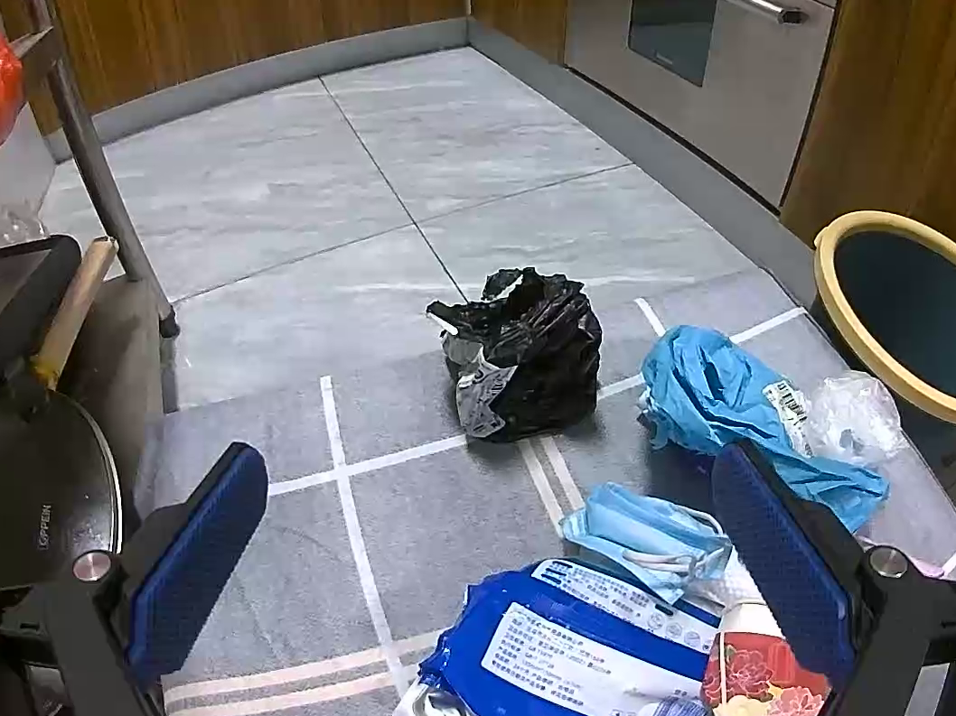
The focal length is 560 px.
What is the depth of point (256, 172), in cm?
100.6
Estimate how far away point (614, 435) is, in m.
0.34
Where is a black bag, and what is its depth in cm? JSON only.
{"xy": [524, 359], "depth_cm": 30.7}
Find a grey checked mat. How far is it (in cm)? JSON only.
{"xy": [348, 571], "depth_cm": 27.5}
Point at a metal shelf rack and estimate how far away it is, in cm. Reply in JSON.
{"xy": [77, 102], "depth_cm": 45.8}
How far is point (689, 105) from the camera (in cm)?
80.7
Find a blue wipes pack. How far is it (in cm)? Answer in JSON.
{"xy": [583, 680], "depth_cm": 19.5}
